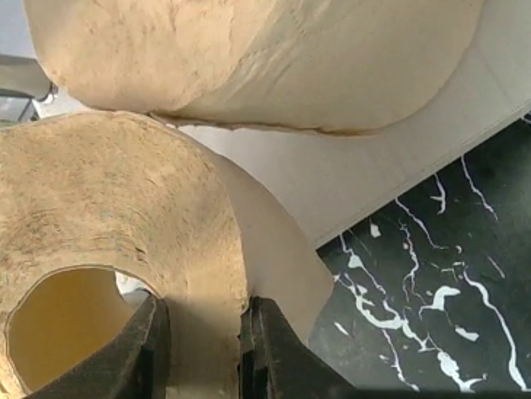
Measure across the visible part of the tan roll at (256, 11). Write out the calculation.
Actual size ≈ 14.4 cm
Endpoints: (26, 11), (479, 11)
Apparent size = 479 - 26 = 453 px
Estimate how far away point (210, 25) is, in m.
0.13
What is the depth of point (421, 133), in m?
0.21
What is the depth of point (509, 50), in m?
0.19
